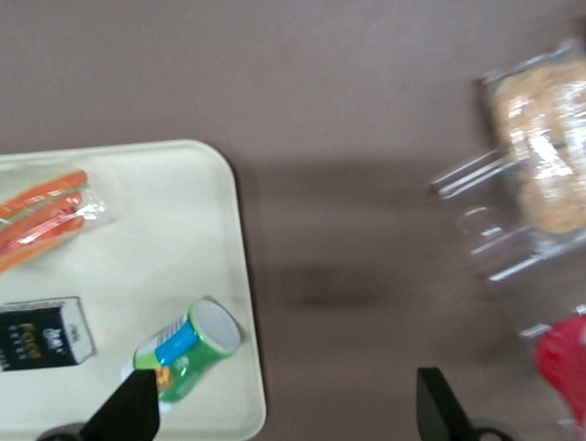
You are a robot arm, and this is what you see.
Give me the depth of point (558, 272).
Depth: 0.325 meters.
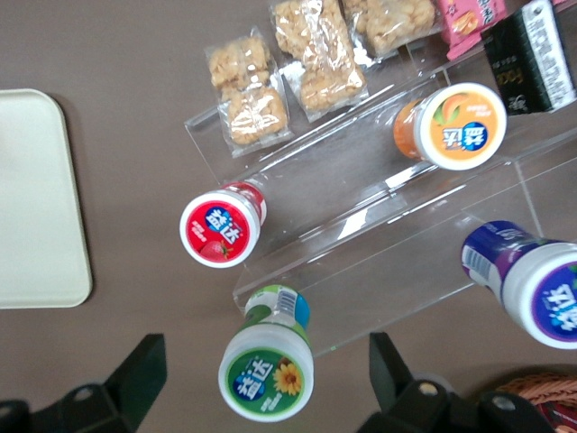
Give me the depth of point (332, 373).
Depth: 0.450 meters.
